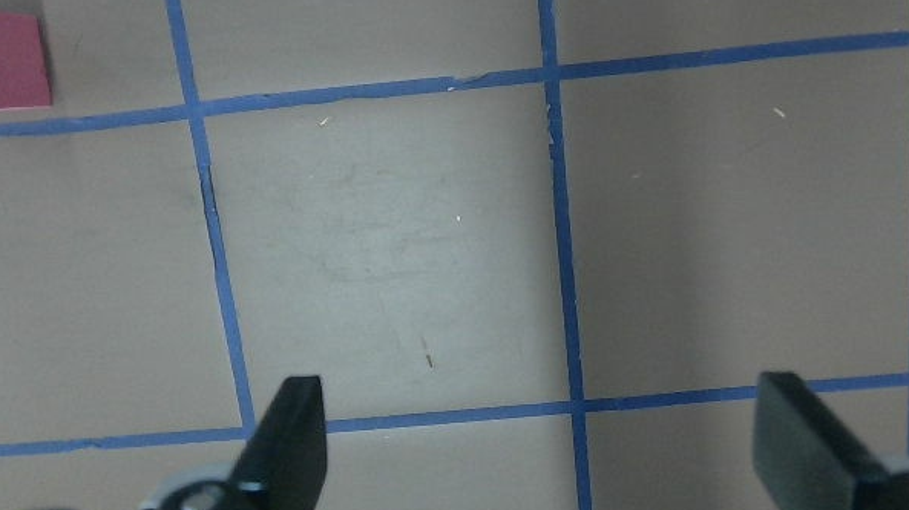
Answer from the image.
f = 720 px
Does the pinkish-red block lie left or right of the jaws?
left
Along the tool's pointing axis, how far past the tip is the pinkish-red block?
30.3 centimetres
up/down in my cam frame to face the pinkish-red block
up
